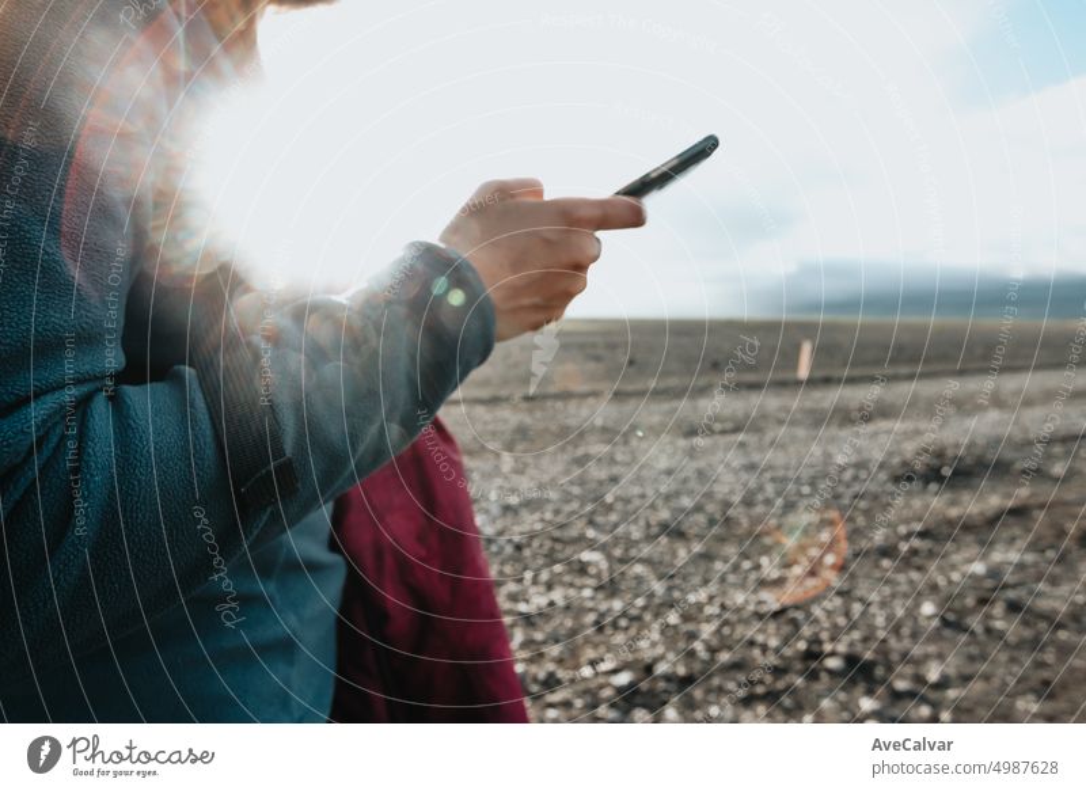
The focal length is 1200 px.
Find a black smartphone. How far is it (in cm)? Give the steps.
Location: (671, 168)
Edge pixels: (616, 194), (718, 140)
Size in pixels = sqrt((718 - 616)**2 + (194 - 140)**2) = 115 px
Actual size ~ 9.5 cm
Distance = focal length * actual size / size in pixels = 1200 * 9.5 / 115 = 99.1 cm
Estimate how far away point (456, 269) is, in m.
0.823
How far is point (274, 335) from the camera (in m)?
0.757
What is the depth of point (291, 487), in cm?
74.1
